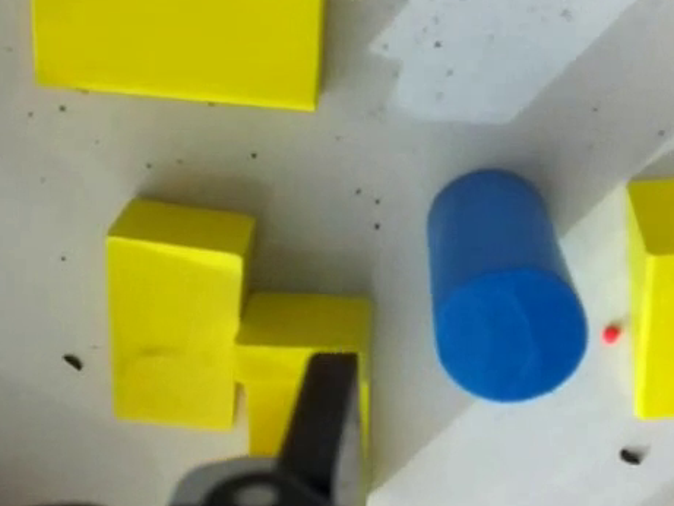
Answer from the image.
farther from camera: the point at (21, 322) than the upright blue cylinder at (508, 285)? Write 1 for yes and 0 for no.
1
The point at (5, 31) is how far from the camera?
It's roughly 0.247 m from the lens.
Depth of the point at (95, 54) from the viewer?
Looks like 0.233 m.
Depth check: which is nearer the camera, the point at (544, 284) or the point at (608, 127)?
The point at (544, 284) is in front.
Tell me how far it is between the point at (268, 383) and the point at (21, 322).
That's roughly 0.067 m.
Give me the depth of the point at (268, 383).
Estimated at 0.249 m.
Give the 3D distance separating the point at (5, 31) and the upright blue cylinder at (508, 285).
I'd say 0.128 m.
